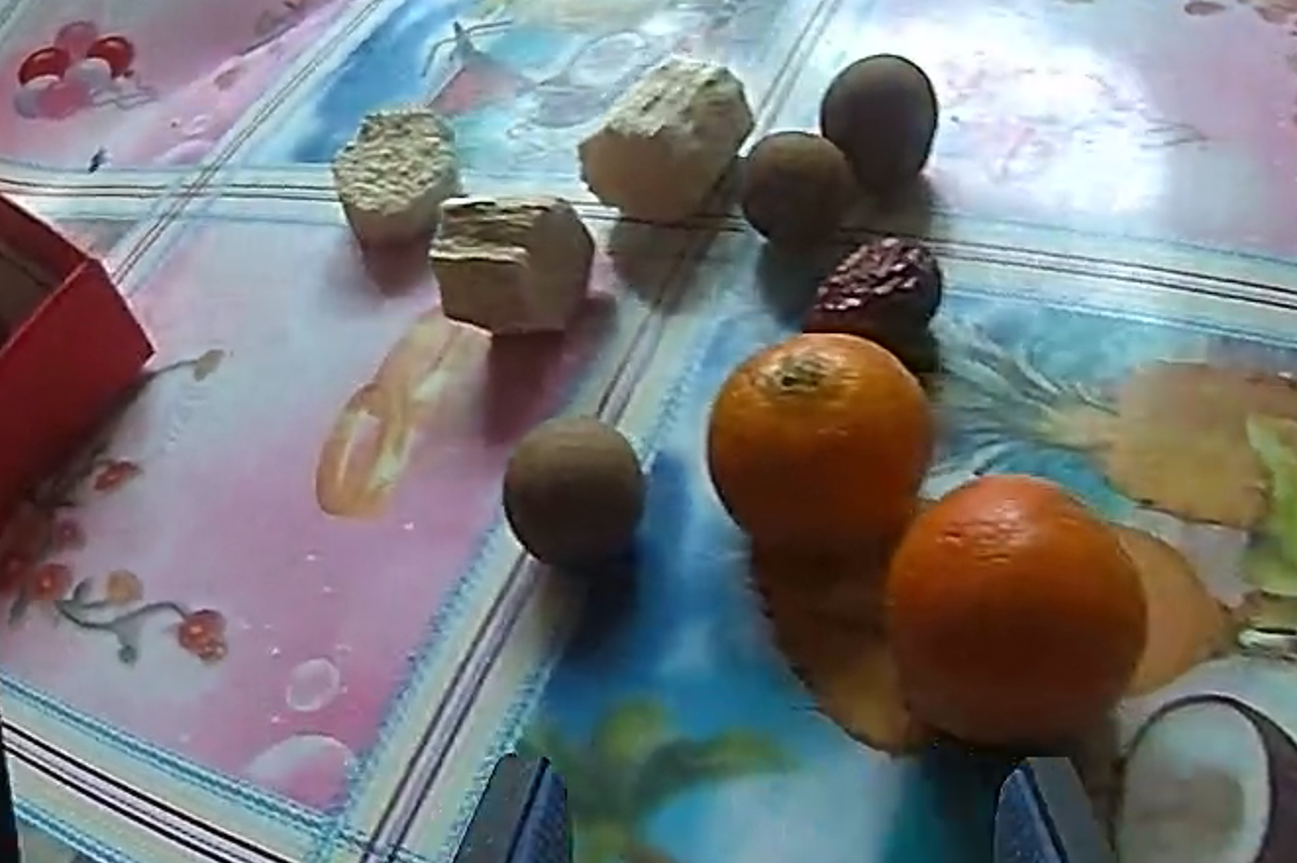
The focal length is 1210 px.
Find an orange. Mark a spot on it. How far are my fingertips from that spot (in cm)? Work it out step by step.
Where the fingertips would meet: pixel (776, 822), depth ~ 12.9 cm
Orange: pixel (1011, 595), depth ~ 14.3 cm
Ahead = object depth - fingertip depth = 14.3 - 12.9 = 1.4 cm
Right of the fingertips ~ 2.8 cm
Down from the fingertips ~ -2.4 cm
Distance = sqrt(ahead**2 + right**2 + down**2) = sqrt(1.4**2 + 2.8**2 + (-2.4)**2) = 3.9 cm
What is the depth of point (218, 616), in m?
0.197
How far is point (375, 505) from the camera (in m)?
0.206
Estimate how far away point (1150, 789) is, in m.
0.154
